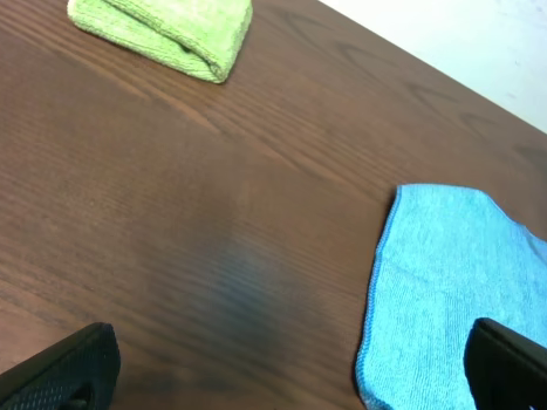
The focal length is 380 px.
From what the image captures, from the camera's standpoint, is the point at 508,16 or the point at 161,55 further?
the point at 508,16

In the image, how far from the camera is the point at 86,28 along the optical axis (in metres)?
0.308

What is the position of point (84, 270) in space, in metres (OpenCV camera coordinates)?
(-0.104, 0.036, 0.213)

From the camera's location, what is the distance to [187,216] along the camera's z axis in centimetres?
25.9

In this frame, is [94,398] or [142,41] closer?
[94,398]

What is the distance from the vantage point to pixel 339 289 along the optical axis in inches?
10.84

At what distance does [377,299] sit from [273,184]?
0.119m

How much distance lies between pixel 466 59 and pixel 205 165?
51.2 centimetres

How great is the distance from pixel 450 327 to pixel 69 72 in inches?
13.82

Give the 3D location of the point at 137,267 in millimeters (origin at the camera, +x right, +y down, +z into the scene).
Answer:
(-80, 37, 226)

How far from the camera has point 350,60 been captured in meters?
0.484

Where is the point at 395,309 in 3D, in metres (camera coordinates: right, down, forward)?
(0.092, 0.079, 0.283)

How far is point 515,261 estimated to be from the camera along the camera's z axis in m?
0.376

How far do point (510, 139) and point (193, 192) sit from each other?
502mm

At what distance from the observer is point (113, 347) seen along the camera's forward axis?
98 mm

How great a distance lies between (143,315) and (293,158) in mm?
181

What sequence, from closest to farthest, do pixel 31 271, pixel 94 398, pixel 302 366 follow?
pixel 94 398 → pixel 31 271 → pixel 302 366

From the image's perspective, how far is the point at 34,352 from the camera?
184 mm

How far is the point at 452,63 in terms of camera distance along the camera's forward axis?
600 mm

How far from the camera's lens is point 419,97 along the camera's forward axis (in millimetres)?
504

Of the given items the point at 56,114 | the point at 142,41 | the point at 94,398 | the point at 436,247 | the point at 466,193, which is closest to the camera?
the point at 94,398

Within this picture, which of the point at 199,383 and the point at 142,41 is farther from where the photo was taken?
the point at 142,41

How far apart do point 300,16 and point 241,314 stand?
410mm
